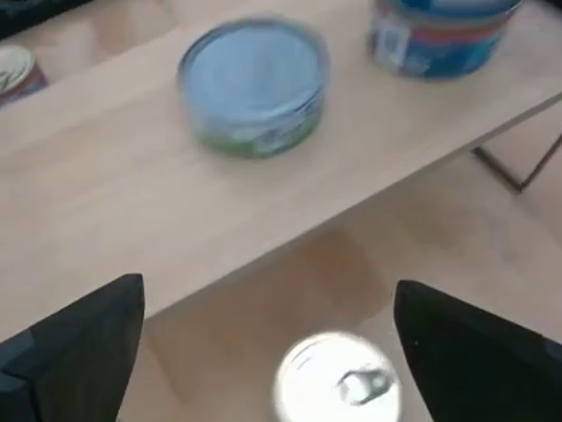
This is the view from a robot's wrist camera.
How far back from the lens is the spot at (65, 353), in centimeters? Say it as you would aloud. six centimetres
Report the depth value at the silver pull-tab can seen at (338, 394). [centimeters] Say it as you would aloud. twenty-nine centimetres
Estimate the camera's range to the spot at (103, 406). [centimeters] Say it as you would aloud. eight centimetres
